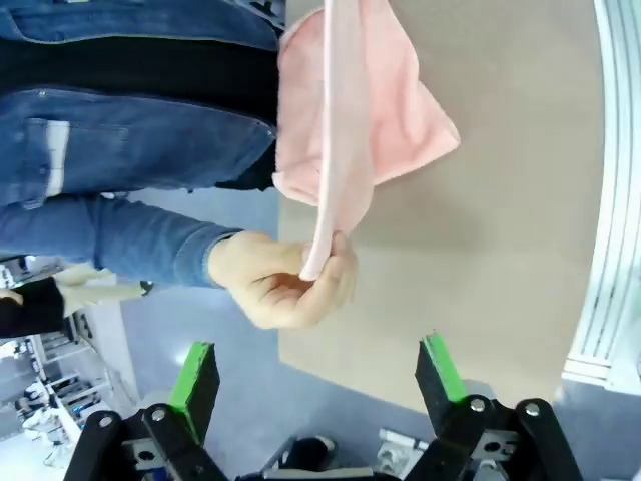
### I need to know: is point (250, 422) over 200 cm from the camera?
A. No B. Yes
B

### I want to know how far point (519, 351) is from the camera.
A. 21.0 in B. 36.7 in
A

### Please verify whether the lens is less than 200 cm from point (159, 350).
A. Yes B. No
B

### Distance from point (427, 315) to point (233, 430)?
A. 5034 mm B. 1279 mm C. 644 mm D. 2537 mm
D

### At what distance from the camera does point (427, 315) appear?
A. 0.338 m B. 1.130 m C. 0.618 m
C

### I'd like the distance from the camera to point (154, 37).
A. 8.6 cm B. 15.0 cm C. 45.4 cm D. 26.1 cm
C

